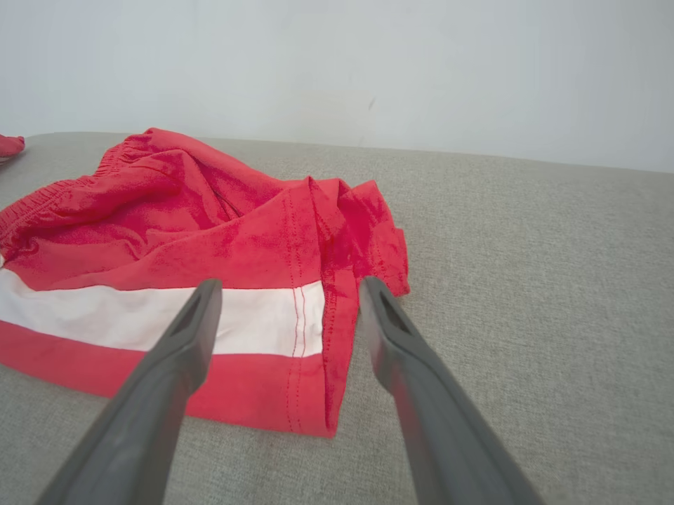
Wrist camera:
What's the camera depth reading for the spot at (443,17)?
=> Depth: 18.3 inches.
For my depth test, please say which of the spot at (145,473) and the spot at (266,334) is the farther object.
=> The spot at (266,334) lies farther out.
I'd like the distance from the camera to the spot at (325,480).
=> The depth is 6.1 inches.
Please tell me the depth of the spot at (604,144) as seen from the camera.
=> Around 20.1 inches.
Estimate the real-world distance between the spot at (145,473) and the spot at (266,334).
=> 5.3 inches
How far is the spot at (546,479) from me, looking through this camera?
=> Somewhere near 6.1 inches.
